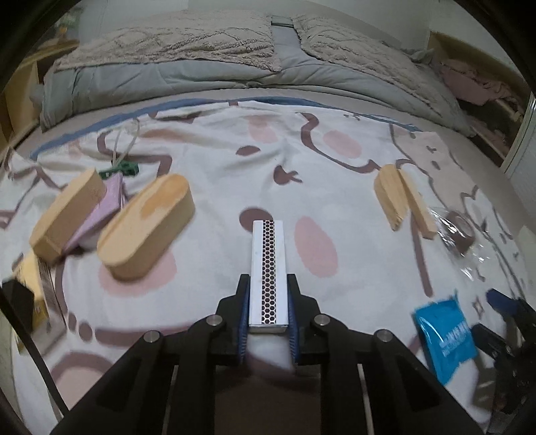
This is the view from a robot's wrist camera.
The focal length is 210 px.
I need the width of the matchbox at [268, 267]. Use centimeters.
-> 2.0 cm.
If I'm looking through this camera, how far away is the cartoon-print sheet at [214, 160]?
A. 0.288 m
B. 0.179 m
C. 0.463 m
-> B. 0.179 m
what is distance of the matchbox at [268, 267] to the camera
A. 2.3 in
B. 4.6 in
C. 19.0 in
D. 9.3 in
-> B. 4.6 in
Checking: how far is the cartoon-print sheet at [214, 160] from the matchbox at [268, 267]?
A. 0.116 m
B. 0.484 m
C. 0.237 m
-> A. 0.116 m
